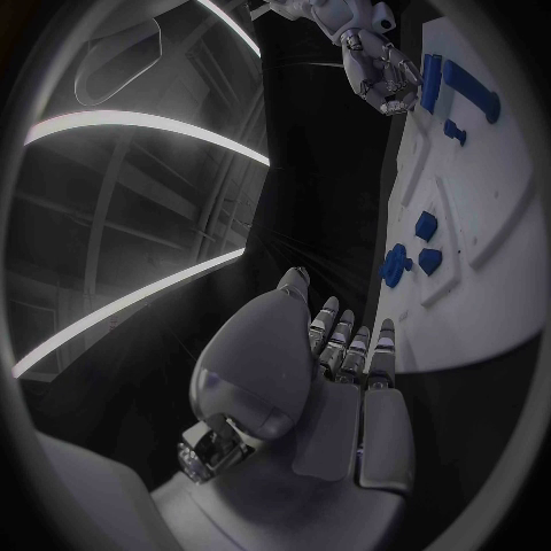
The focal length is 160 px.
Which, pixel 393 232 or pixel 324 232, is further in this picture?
pixel 324 232

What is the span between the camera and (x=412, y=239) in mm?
163

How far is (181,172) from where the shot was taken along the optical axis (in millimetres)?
1754

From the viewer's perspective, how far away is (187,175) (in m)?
1.842

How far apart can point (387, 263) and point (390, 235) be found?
0.102 metres

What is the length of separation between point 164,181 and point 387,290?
2.378m

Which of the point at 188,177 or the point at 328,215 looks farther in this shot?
the point at 188,177

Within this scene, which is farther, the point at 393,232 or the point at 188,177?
the point at 188,177

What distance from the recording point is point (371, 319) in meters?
0.281

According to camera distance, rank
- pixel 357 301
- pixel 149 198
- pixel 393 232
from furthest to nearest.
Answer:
pixel 149 198 > pixel 357 301 > pixel 393 232

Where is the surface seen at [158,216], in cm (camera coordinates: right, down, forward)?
(-158.2, -63.5, 166.5)

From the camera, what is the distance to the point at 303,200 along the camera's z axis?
1.343 metres

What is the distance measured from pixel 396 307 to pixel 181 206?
8.013ft

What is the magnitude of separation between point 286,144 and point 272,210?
21.09 inches

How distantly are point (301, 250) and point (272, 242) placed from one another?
0.961 ft

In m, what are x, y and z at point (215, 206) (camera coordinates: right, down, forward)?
(-0.904, -0.811, 2.069)

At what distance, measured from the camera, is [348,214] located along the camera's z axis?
115.2 cm

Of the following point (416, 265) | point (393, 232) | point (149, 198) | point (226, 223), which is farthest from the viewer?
point (226, 223)

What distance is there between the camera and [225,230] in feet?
9.255

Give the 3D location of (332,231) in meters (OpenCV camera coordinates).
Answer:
(0.450, -0.293, 1.211)

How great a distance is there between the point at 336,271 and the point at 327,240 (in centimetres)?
22.2

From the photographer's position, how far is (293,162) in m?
1.342

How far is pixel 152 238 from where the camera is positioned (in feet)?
5.471
